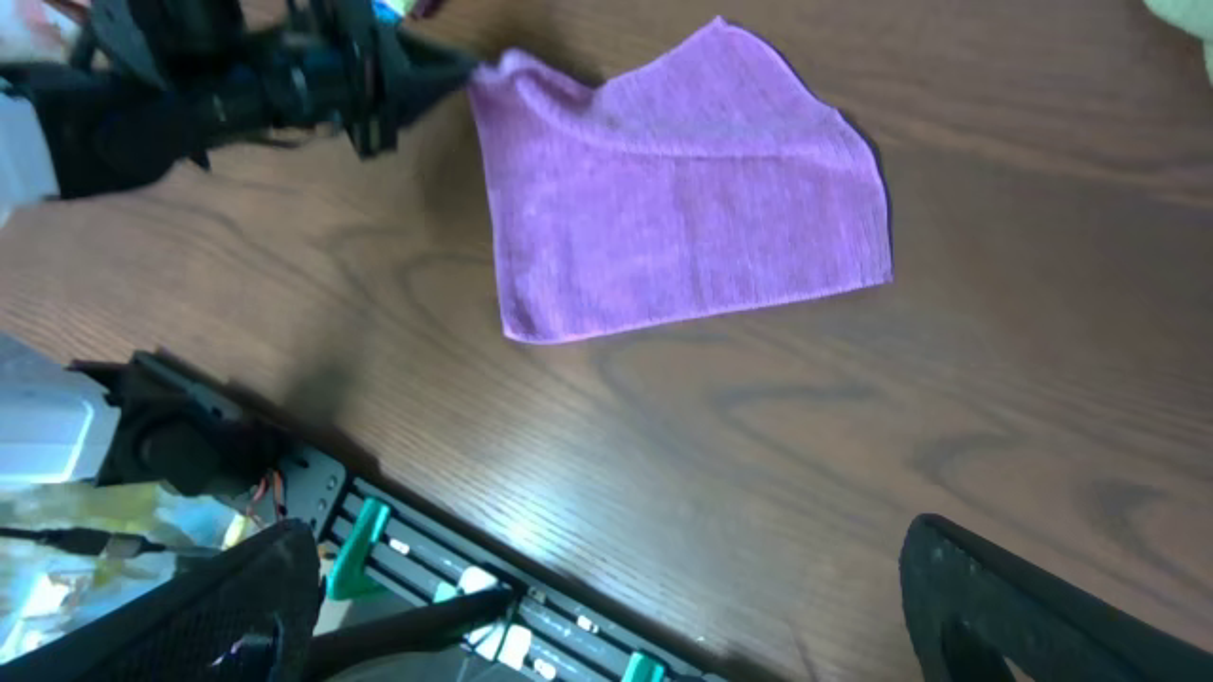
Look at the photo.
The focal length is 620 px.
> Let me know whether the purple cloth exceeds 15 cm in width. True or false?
True.
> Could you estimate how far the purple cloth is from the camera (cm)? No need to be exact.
48 cm.
